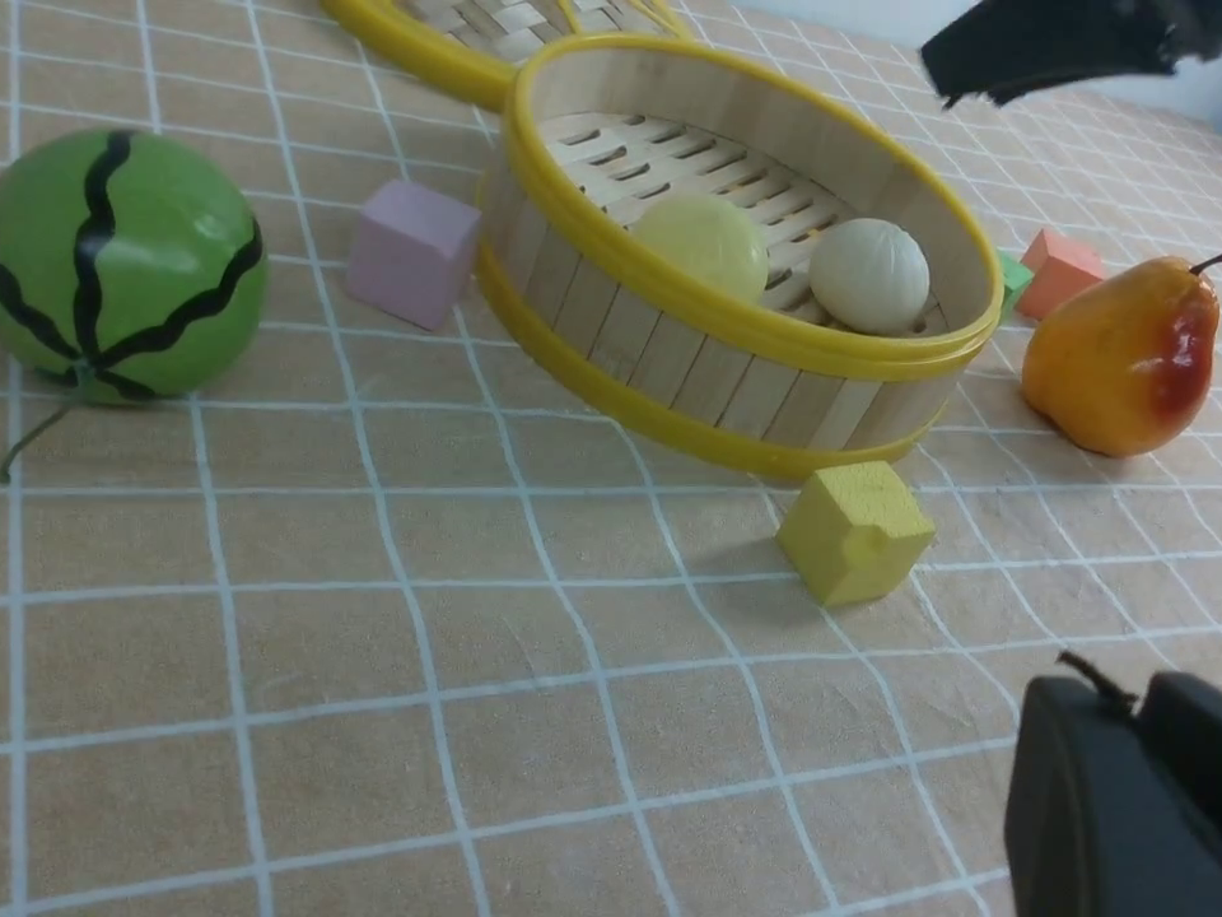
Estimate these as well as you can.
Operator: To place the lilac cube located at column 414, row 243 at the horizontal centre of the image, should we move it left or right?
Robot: Right.
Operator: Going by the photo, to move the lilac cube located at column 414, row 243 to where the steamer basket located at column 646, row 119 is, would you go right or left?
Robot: Right.
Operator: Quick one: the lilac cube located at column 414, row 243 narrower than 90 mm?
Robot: Yes.
